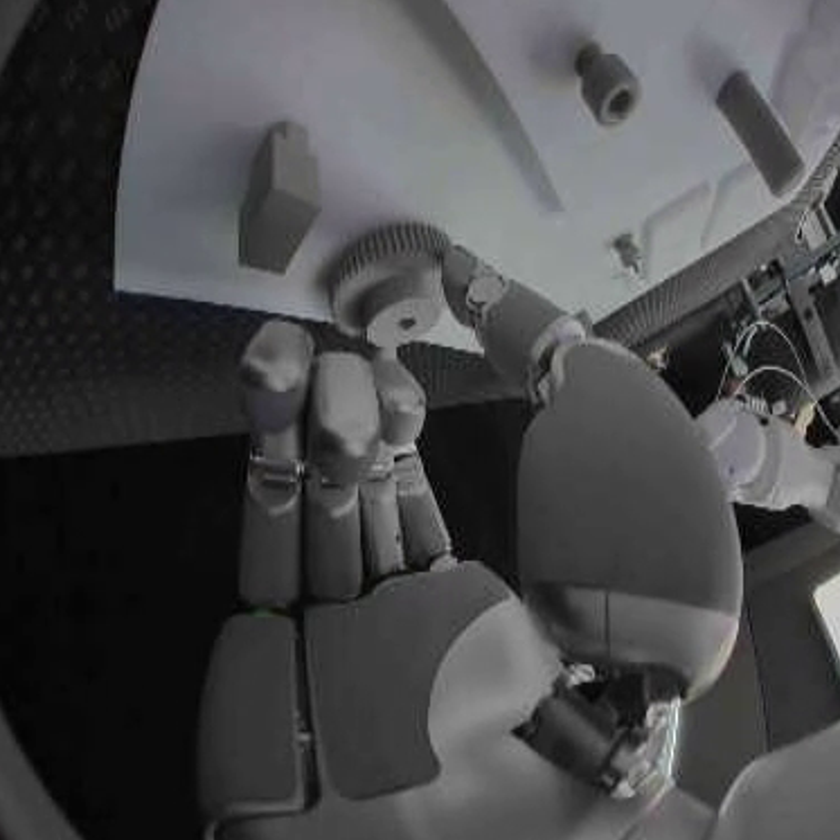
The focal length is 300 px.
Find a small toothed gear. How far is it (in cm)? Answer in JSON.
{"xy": [386, 278], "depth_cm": 11.1}
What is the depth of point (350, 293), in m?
0.11
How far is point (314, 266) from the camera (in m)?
0.11
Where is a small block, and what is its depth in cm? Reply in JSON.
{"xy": [278, 192], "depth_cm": 4.9}
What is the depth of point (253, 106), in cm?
5.0
